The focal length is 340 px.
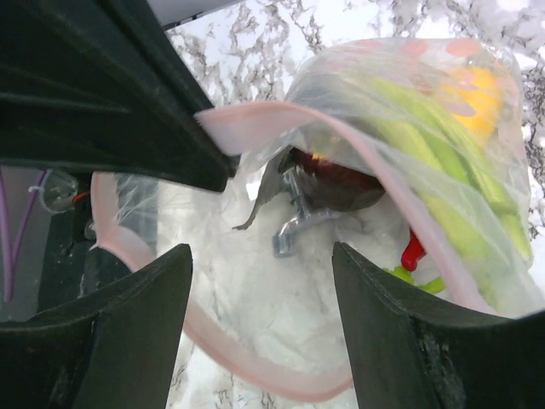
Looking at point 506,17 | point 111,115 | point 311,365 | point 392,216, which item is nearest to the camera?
point 111,115

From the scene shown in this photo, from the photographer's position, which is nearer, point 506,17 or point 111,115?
point 111,115

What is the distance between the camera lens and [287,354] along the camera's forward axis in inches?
11.46

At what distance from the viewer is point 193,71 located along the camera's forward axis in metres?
0.468

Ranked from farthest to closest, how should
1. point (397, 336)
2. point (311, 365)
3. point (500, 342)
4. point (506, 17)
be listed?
point (506, 17)
point (311, 365)
point (397, 336)
point (500, 342)

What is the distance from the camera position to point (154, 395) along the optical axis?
0.101 metres

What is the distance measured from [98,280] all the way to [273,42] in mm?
370

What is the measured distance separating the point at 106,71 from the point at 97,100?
0.011m

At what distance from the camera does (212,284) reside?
33.6cm

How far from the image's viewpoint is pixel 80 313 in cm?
7.4

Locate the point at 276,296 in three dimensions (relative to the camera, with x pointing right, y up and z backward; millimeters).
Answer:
(1, -84, -314)

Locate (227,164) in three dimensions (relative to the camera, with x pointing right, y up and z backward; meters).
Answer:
(-0.015, 0.013, -0.107)

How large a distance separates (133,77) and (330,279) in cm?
25.9

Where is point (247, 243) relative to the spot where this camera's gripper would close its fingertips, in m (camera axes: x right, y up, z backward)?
(-0.022, -0.018, -0.194)

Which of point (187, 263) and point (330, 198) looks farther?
point (330, 198)

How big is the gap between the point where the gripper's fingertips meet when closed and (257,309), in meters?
0.182

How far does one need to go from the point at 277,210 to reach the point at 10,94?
27.6 cm

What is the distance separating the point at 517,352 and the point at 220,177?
8.7 cm

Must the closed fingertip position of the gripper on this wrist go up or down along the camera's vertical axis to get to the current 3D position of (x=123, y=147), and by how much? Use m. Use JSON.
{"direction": "up", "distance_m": 0.037}

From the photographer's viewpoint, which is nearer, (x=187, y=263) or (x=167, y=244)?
(x=187, y=263)

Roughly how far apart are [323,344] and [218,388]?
0.335ft

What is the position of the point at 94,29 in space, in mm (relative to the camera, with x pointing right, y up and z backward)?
(-41, 41, -76)

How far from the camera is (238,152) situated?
0.107 meters

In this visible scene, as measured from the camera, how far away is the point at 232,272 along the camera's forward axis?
33.5cm

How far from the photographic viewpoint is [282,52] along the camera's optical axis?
1.424ft

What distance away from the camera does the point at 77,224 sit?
409 millimetres

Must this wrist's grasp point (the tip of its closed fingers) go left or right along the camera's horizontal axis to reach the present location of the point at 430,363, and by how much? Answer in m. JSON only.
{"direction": "right", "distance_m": 0.032}
